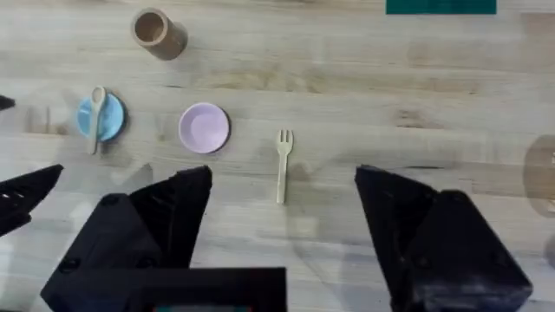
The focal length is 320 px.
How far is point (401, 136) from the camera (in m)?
0.473
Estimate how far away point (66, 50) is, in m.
0.532
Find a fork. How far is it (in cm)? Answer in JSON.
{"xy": [284, 142], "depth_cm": 48.7}
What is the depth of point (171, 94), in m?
0.510
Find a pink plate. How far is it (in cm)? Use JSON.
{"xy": [203, 121], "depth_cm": 49.7}
